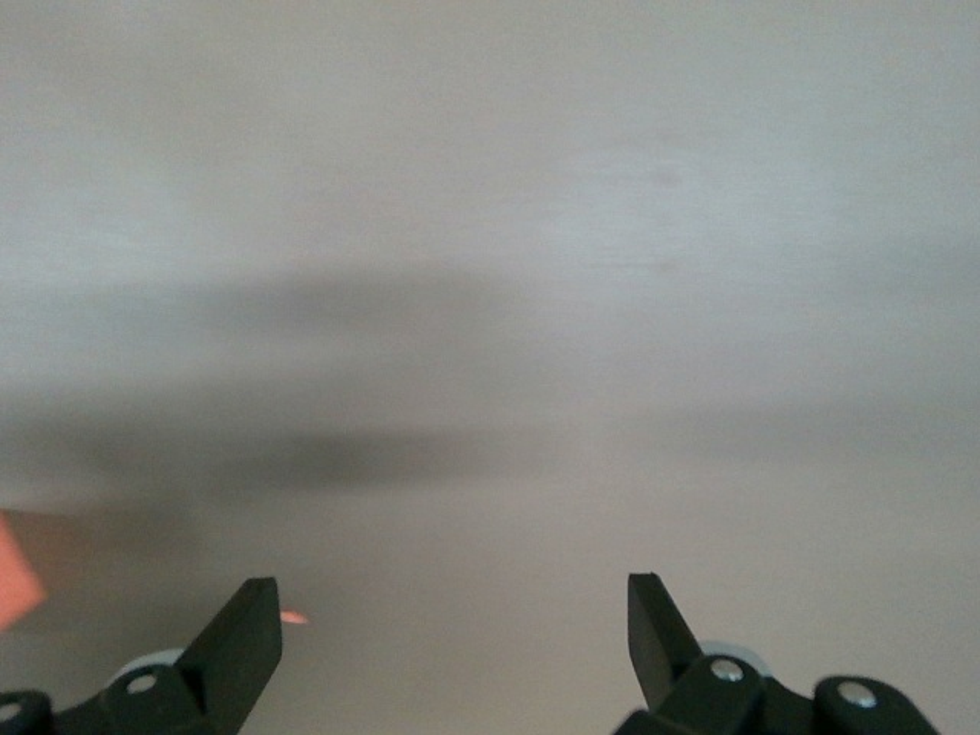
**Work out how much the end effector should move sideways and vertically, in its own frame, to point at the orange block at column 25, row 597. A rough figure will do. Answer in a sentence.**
The in-plane displacement from the gripper axis to the orange block at column 25, row 597 amounts to 0.28 m to the left and 0.11 m down.

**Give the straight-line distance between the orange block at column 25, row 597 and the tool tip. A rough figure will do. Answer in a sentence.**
The distance separating the orange block at column 25, row 597 from the fingertips is 0.36 m.

